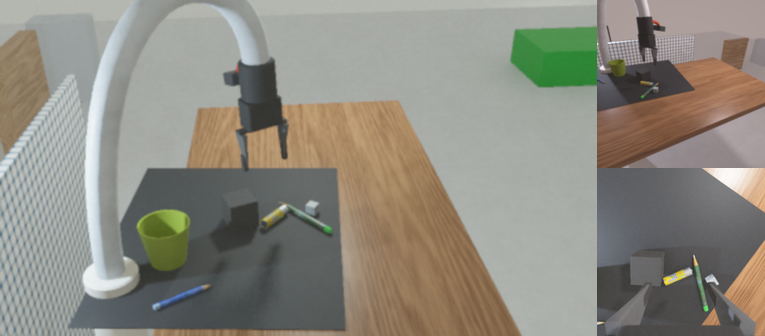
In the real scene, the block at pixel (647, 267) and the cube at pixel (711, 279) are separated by 0.14 m, point to point.
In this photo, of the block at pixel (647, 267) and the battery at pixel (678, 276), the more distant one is the battery.
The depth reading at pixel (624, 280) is 0.26 m.
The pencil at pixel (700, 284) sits 0.26 m from the camera.
